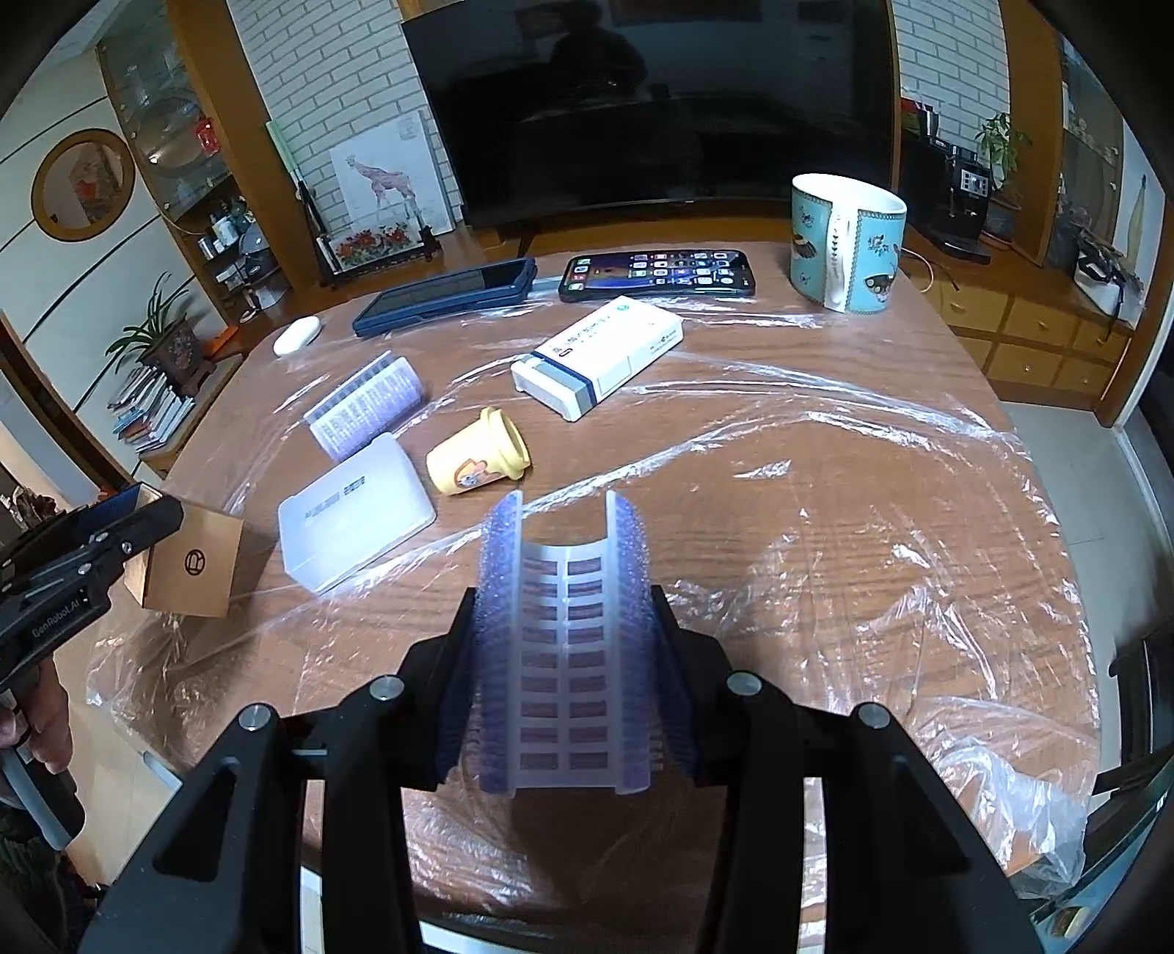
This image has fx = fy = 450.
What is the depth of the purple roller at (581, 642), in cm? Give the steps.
Physical size: about 4.0 cm
Edge pixels: (475, 645), (657, 641)
Size in the image = sqrt((657 - 475)^2 + (645 - 641)^2) = 182 px
Distance from the camera = focal length * physical size / size in the image = 450 * 4.0 / 182 = 9.9 cm
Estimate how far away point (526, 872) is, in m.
0.116
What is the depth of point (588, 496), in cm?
20.6
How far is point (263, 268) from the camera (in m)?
1.328
